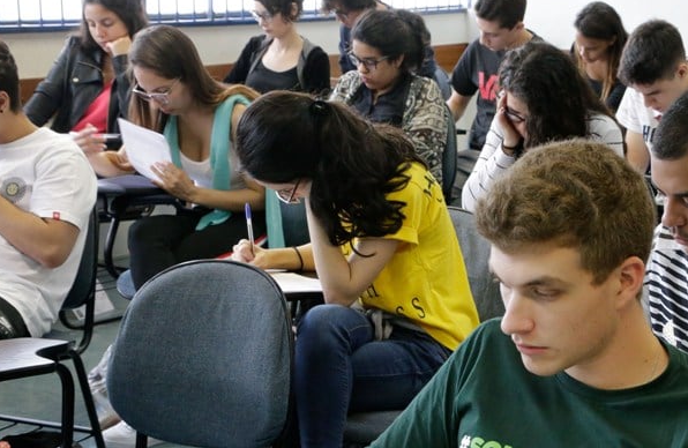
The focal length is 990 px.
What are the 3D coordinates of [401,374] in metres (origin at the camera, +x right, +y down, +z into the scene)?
(0.12, 0.33, 2.15)

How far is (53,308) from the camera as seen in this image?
8.65 feet

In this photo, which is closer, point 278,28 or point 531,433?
point 531,433

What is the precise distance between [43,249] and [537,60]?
1.40 m

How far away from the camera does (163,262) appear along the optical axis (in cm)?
300

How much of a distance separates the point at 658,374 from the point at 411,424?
35 cm

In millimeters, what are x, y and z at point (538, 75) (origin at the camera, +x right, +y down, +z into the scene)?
(526, -401, 2673)

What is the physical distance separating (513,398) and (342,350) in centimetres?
87

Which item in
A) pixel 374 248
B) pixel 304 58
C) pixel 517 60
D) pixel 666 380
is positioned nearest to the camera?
pixel 666 380

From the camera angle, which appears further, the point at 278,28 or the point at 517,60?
the point at 278,28

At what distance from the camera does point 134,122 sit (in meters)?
3.24

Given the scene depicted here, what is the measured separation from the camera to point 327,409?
2079 mm

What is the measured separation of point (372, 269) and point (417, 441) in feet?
2.94

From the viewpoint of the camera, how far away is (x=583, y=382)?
3.95ft

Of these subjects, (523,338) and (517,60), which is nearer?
(523,338)

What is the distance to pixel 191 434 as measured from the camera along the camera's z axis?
1.97m

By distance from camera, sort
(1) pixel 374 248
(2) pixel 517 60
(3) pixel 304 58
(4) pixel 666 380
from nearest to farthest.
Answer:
(4) pixel 666 380 → (1) pixel 374 248 → (2) pixel 517 60 → (3) pixel 304 58

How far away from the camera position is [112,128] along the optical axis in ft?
12.8

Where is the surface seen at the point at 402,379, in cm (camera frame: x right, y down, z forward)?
(13, 34, 215)

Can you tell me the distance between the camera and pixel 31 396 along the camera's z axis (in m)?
3.26

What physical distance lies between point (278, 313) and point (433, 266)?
463 millimetres

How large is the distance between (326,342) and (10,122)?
1.10m

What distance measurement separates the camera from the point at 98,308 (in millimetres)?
4022
